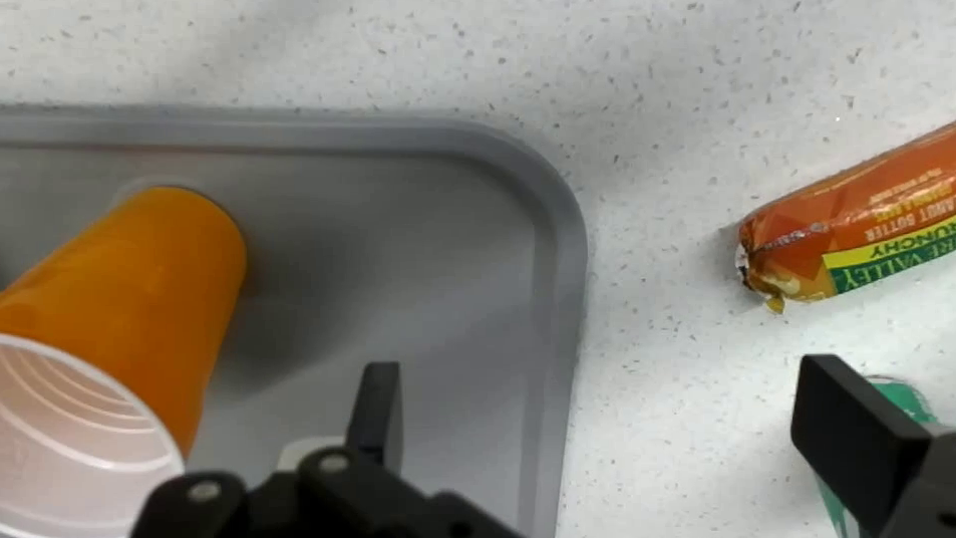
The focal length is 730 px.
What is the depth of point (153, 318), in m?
0.232
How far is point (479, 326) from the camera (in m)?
0.332
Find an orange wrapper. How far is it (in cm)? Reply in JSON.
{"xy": [901, 193], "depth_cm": 25.7}
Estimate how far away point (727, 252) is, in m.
0.303
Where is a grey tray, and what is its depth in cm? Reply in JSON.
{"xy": [414, 254], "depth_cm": 31.1}
